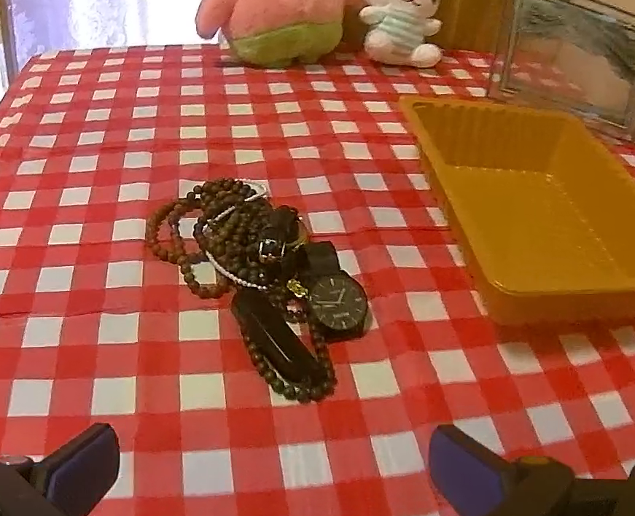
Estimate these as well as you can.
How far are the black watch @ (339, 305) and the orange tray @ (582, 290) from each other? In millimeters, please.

It's about 159 mm.

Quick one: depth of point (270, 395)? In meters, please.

Close to 0.312 m.

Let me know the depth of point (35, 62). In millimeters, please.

About 666 mm from the camera.

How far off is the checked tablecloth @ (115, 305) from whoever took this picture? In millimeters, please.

Roughly 351 mm.

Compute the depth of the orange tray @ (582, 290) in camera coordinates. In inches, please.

About 12.4 in from the camera.

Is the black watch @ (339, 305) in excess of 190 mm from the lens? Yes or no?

Yes

